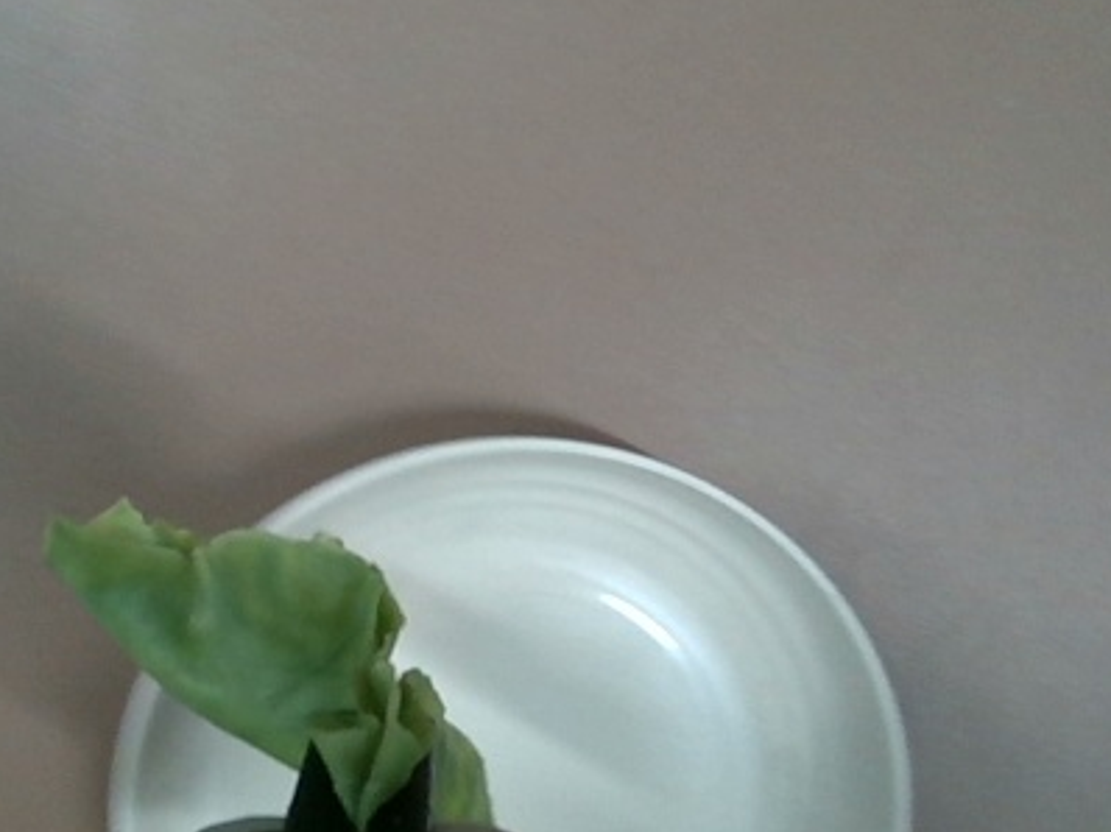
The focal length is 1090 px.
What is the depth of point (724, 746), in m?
0.288
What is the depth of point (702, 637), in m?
0.283
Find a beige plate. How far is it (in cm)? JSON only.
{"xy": [769, 671], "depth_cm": 28.1}
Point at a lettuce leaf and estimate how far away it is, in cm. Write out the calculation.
Position in the image: (252, 643)
Opposite edges: (106, 512), (488, 784)
Apparent size = sqrt((488 - 106)^2 + (784 - 512)^2) = 469 px
True size: about 6.8 cm
Depth = focal length * true size / apparent size = 1090 * 6.8 / 469 = 15.8 cm
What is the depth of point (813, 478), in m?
0.289
